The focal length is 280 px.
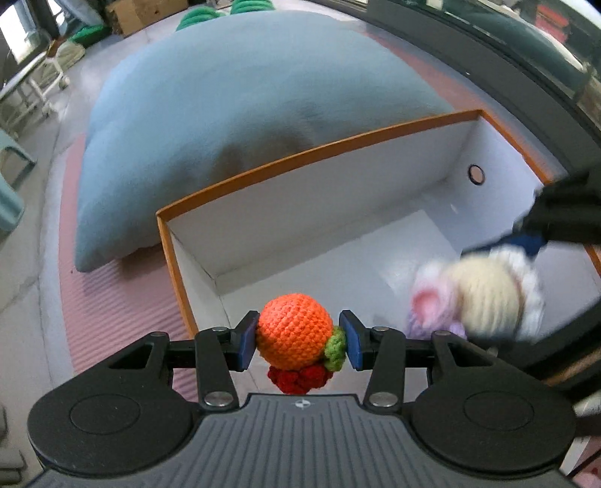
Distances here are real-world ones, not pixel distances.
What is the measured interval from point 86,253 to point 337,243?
8.67 inches

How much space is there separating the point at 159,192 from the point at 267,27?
22.6 centimetres

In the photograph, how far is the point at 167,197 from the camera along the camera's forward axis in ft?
0.577

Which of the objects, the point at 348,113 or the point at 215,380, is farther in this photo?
the point at 348,113

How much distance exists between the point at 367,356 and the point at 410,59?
534 millimetres

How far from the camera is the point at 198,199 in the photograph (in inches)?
6.08

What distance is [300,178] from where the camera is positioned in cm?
17.5

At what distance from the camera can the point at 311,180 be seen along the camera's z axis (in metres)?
0.181

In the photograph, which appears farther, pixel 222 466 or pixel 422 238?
pixel 422 238

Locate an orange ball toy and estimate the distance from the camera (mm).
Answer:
(293, 330), 120 mm

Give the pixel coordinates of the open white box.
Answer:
(338,180)

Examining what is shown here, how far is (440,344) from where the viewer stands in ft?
0.286

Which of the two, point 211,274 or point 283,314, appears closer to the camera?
point 283,314

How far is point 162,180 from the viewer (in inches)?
6.75

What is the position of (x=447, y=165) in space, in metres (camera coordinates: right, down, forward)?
(0.129, -0.085, 0.237)

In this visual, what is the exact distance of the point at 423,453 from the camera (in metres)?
0.041

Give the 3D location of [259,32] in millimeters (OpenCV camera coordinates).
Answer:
(-55, -235, 226)

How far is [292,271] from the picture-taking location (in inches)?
9.18

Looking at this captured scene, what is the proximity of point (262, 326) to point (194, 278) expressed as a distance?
78 millimetres
